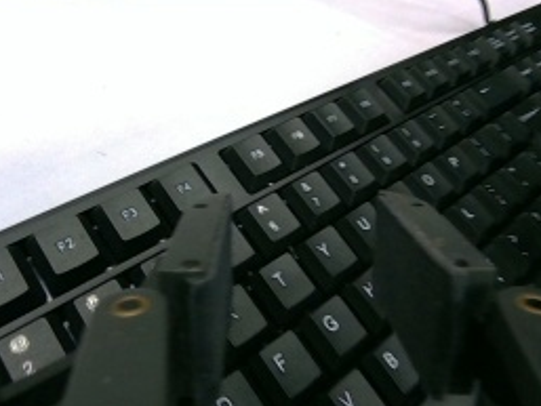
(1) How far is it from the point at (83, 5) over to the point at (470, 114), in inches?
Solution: around 7.1in
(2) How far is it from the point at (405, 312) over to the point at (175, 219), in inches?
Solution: around 3.0in
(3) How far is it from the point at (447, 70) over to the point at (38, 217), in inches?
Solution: around 7.3in
